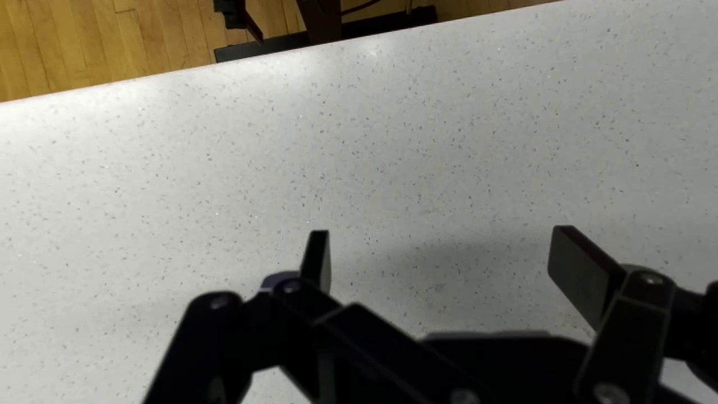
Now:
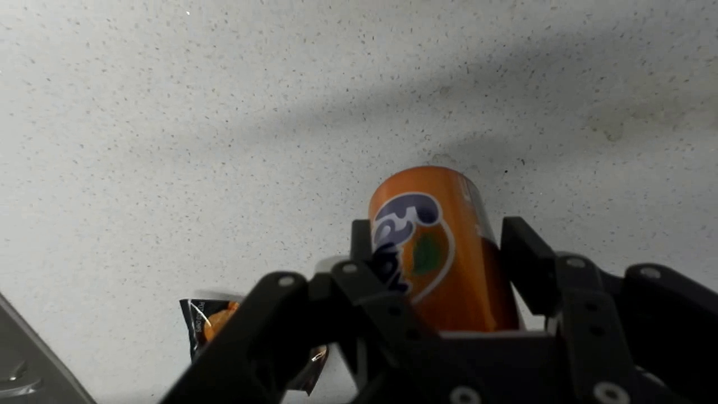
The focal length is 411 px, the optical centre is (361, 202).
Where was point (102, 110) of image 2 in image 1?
[94, 298]
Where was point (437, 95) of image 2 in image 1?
[419, 290]
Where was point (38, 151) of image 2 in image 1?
[8, 338]
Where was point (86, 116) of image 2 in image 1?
[74, 303]
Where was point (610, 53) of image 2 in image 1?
hidden
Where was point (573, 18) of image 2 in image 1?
[527, 232]
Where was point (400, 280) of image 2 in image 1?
moved
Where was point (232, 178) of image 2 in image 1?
hidden
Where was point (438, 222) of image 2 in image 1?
out of view
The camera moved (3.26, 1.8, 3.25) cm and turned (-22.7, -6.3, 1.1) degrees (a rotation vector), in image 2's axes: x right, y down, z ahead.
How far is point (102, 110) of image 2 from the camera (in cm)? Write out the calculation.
Match in image 1: (94, 298)
Lens distortion: small
With the camera's turn undone = (94, 298) rotated by (22.7, 6.3, -1.1) degrees = (158, 136)
Disparity in x = 158 - 102 = 56 px
Pixels from centre = 158 - 361 = -203 px
Depth = (focal length * move right - pixels from centre * move ahead) / disparity = (411 * 3.26 - (-203) * 3.25) / 56 = (1339.86 - (-659.75)) / 56 = 1999.61 / 56 = 35.7 cm
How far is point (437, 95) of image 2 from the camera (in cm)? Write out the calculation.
Match in image 1: (419, 290)
Lens distortion: small
With the camera's turn undone = (419, 290) rotated by (22.7, 6.3, -1.1) degrees = (466, 123)
Disparity in x = 466 - 437 = 29 px
Pixels from centre = 466 - 361 = 105 px
Depth = (focal length * move right - pixels from centre * move ahead) / disparity = (411 * 3.26 - 105 * 3.25) / 29 = (1339.86 - 341.25) / 29 = 998.61 / 29 = 34.4 cm
